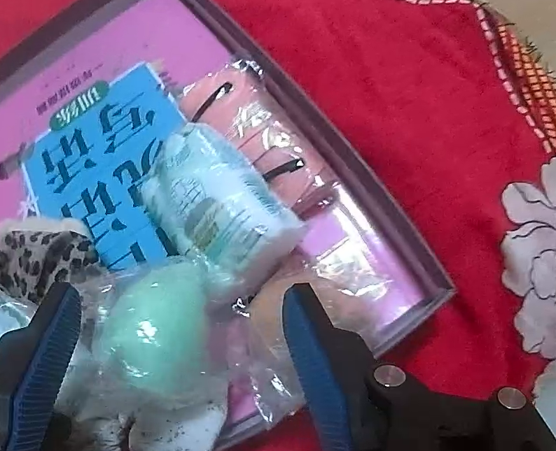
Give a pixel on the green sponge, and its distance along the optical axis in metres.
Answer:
(160, 338), 0.157 metres

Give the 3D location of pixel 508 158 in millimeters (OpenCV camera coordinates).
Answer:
(124, -31, 205)

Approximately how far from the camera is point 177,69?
26.2 cm

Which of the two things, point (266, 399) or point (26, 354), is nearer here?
point (26, 354)

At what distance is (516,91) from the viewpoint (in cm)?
21.2

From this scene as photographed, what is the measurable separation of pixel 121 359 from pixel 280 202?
9.4 cm

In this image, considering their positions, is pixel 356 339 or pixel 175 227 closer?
pixel 356 339

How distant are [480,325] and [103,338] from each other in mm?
169

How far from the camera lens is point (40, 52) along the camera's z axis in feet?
0.912

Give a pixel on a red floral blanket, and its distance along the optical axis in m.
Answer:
[405,93], 0.224 m

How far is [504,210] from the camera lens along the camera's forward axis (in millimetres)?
196

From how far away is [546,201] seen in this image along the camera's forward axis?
193mm

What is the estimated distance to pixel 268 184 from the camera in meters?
0.209

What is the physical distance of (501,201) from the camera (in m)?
0.198

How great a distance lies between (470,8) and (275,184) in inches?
6.54

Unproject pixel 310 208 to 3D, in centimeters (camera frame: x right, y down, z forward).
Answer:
(1.6, -0.8, 21.1)

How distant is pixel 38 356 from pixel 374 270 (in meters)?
0.158

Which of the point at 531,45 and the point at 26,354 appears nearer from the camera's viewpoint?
the point at 26,354

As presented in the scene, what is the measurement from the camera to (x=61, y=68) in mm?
280
